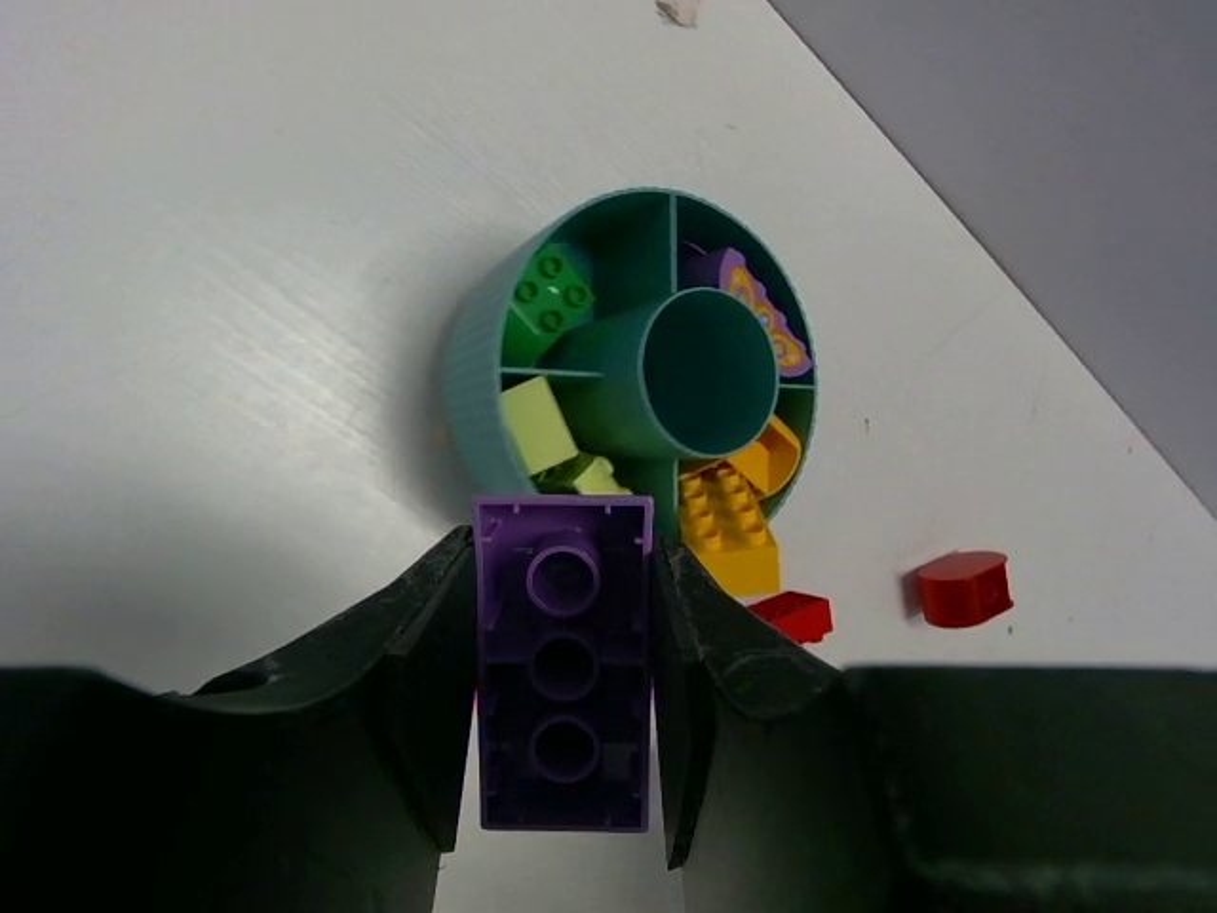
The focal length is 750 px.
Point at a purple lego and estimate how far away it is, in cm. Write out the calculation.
Pixel: (563, 666)
Edge pixels: (562, 497), (562, 828)
Span in the image = 828 − 497 = 331 px
Physical span ≈ 6.1 cm
Distance from the camera = focal length × physical span / span in the image = 750 × 6.1 / 331 = 13.8 cm
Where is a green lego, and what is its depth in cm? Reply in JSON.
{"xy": [552, 295], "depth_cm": 31.0}
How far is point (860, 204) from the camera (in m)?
0.470
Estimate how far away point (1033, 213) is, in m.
0.481
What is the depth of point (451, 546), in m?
0.133
